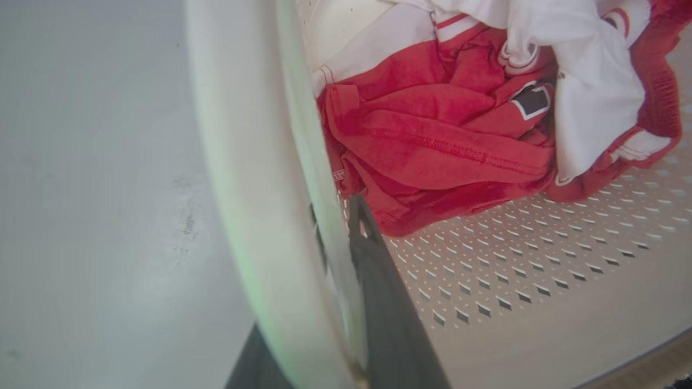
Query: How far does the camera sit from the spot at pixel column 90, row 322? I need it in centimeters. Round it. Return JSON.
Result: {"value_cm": 26}
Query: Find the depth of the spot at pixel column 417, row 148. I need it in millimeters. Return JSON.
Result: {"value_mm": 181}
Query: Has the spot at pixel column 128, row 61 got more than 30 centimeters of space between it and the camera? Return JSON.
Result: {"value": false}
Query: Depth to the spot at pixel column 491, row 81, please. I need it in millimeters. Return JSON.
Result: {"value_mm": 190}
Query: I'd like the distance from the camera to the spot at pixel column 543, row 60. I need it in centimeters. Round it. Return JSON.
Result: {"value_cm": 17}
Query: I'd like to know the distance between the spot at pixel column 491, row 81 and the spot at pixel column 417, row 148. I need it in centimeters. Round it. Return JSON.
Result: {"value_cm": 8}
